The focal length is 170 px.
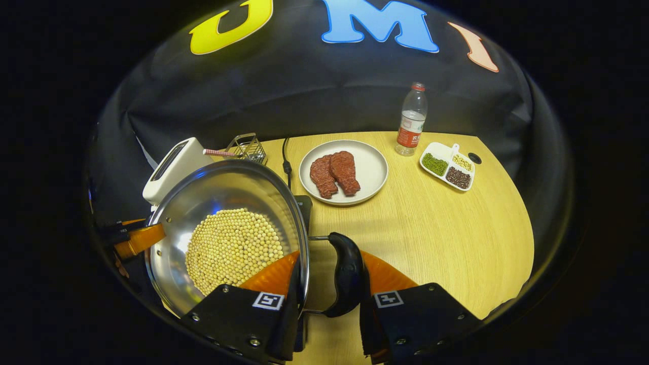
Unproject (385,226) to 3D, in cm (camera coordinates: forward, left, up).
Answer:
(29.8, -11.9, -9.0)

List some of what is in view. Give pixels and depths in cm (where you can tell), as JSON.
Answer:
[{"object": "black cord", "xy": [287, 167]}, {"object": "counter", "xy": [431, 233], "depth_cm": 26.3}, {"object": "bottle", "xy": [411, 119], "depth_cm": 32.0}, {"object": "plate", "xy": [372, 167], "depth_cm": 39.6}]

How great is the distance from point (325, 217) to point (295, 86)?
417 millimetres

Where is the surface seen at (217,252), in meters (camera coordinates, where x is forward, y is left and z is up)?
(0.179, 0.156, -0.108)

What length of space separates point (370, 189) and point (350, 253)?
0.858 ft

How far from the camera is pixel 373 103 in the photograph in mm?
431

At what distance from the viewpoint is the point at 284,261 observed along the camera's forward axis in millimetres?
112

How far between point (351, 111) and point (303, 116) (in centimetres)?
15.4

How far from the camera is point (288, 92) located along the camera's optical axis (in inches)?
15.75

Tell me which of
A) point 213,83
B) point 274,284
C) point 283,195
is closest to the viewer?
point 274,284

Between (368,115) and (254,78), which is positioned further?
(368,115)

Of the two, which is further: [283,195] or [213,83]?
[213,83]

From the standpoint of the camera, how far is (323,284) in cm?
23.5

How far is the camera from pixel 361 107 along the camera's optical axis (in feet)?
1.468

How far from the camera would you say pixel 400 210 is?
31.4cm

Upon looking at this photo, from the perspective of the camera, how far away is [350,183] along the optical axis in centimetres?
35.3

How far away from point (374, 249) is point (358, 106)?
1.486 feet

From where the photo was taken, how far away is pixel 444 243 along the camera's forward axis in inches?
9.47
